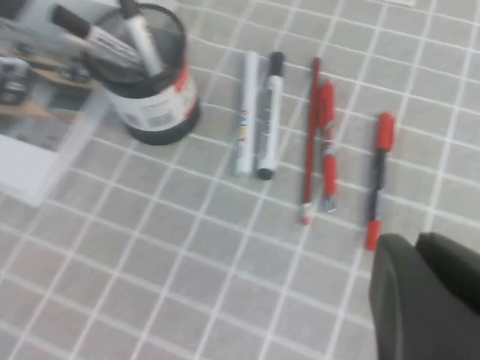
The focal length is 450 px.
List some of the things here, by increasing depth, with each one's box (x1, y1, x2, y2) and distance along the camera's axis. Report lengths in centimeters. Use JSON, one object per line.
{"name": "white marker", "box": [50, 5, 142, 64], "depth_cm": 38.3}
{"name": "white marker", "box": [118, 0, 163, 76], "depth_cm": 39.2}
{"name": "red pencil", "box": [302, 58, 320, 225], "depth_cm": 41.0}
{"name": "white marker", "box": [256, 52, 285, 180], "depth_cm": 42.2}
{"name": "white marker", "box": [236, 51, 259, 176], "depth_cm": 42.7}
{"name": "red and black pen", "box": [366, 113, 395, 250], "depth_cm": 43.3}
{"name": "red pen", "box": [319, 81, 337, 212], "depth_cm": 45.3}

